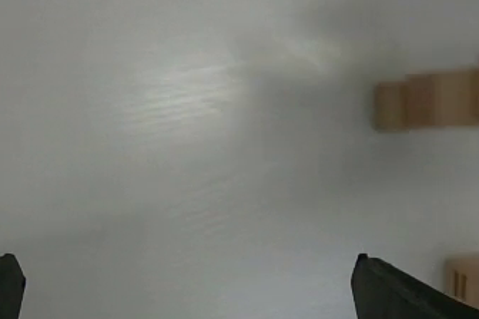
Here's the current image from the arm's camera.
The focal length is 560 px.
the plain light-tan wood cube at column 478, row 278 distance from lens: 35.9 cm.
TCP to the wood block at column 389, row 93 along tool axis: 18.8 cm.
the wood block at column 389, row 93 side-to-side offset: Right: 11.9 cm.
